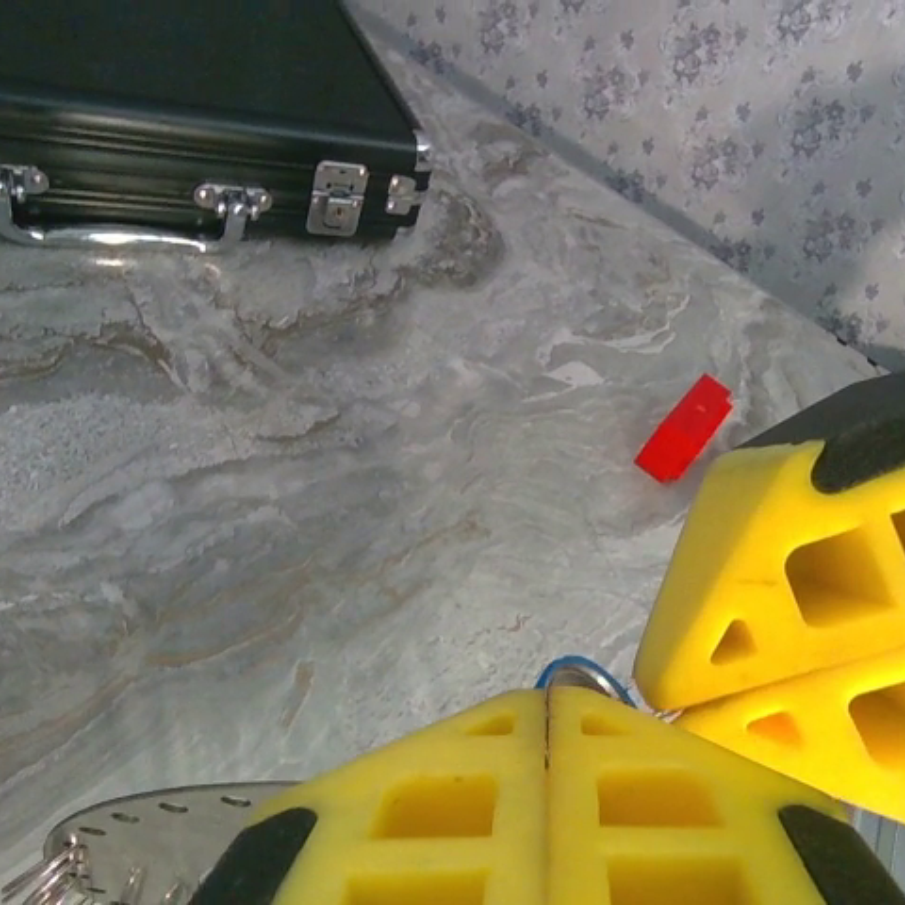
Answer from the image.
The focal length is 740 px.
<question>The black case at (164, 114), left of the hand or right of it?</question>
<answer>left</answer>
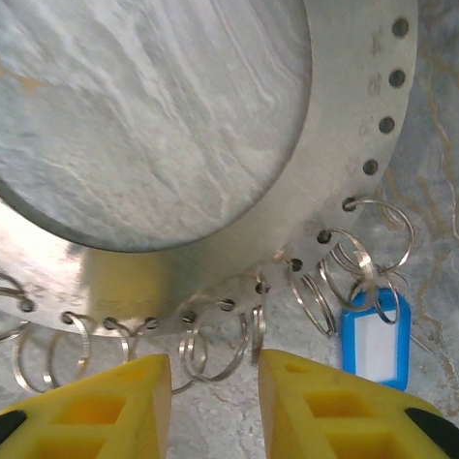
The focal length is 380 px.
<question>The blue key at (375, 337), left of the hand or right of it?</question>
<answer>right</answer>
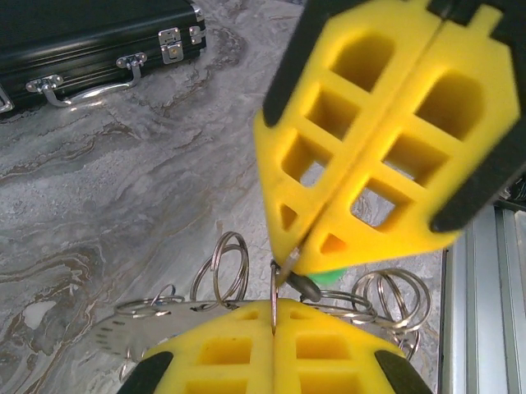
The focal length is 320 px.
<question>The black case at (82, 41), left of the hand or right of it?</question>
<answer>left</answer>
